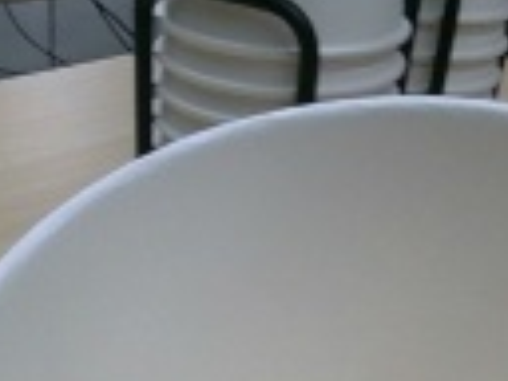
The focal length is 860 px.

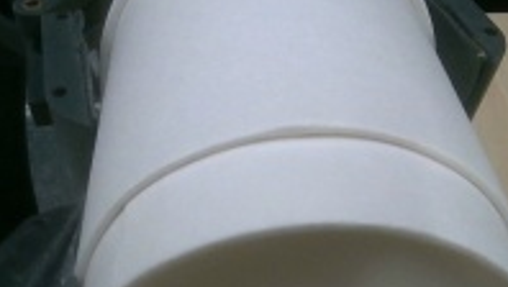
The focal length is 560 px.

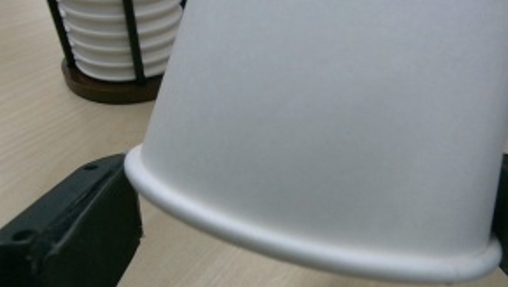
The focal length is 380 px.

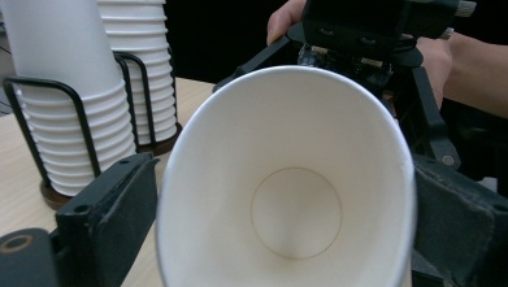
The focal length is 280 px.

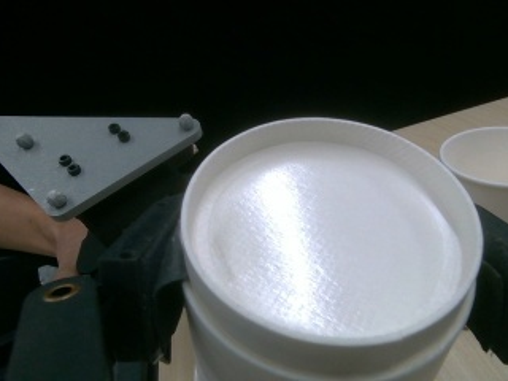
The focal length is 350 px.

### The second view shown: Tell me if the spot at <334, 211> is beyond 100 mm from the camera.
no

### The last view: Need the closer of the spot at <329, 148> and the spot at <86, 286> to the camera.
the spot at <86, 286>

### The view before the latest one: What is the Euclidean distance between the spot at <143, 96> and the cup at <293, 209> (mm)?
approximately 263 mm

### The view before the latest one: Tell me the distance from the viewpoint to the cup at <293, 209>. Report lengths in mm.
approximately 125 mm

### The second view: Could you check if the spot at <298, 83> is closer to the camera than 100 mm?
yes

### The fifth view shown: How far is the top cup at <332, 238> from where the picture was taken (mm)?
approximately 76 mm

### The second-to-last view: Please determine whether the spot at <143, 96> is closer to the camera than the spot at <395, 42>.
no

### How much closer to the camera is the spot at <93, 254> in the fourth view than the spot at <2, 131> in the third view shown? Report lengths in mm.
199 mm

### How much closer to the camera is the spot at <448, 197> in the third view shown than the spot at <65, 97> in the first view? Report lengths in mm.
473 mm

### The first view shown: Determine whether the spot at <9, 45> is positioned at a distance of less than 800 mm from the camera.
no

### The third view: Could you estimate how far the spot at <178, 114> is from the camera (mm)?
approximately 68 mm

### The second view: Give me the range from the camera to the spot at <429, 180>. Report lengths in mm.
approximately 64 mm

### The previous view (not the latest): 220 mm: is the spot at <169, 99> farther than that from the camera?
yes

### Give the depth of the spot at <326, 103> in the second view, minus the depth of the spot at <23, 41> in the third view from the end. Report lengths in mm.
-297 mm

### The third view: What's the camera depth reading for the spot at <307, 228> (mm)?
approximately 61 mm

